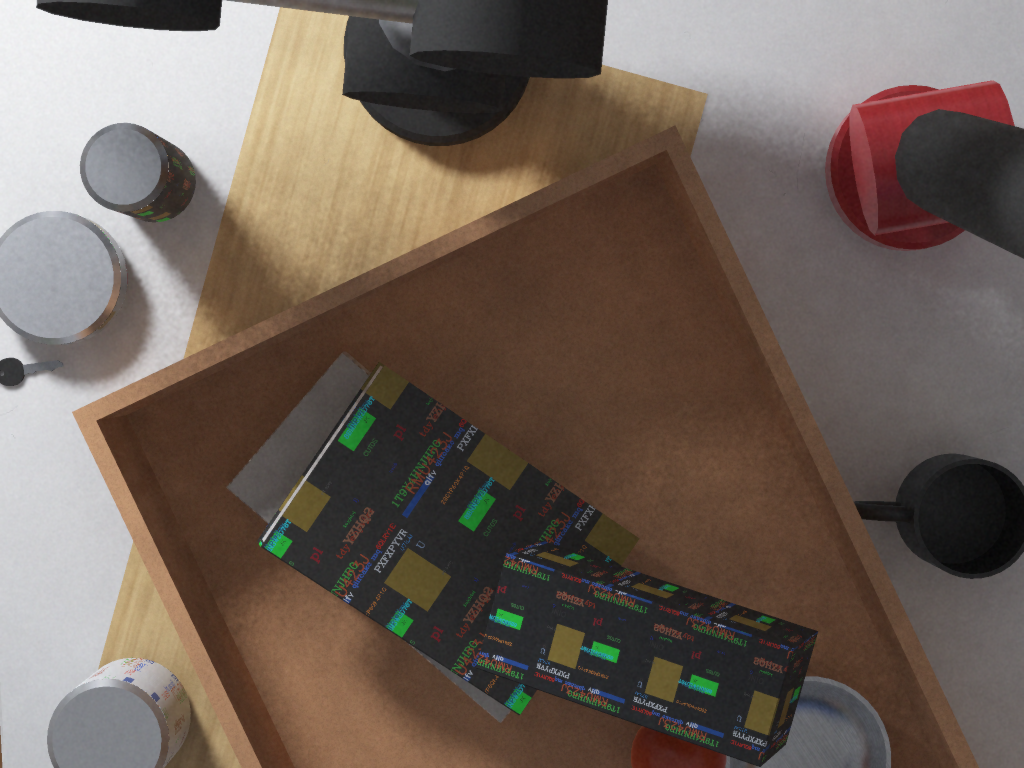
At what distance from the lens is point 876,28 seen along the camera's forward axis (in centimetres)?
160.2

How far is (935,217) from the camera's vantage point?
1476 millimetres

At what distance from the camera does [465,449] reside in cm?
152.3

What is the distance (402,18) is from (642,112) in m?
0.43

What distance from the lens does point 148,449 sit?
1.60 meters

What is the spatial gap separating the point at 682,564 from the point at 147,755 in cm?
36.3

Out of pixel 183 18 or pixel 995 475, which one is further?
pixel 995 475

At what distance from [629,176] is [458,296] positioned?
13.5cm

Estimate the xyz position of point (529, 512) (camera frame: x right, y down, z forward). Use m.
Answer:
(0.011, 0.080, 1.534)

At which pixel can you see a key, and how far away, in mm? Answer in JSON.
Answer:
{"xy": [20, 370], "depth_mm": 1602}

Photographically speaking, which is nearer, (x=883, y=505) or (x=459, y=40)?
(x=459, y=40)

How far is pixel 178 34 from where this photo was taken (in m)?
1.60

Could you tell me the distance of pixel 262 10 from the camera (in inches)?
63.05

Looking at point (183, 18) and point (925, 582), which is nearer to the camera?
point (183, 18)

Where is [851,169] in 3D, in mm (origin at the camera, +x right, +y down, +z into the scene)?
(215, -136, 1568)

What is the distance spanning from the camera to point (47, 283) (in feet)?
5.15

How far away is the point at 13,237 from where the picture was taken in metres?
1.57

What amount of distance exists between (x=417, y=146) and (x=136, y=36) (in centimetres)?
19.5
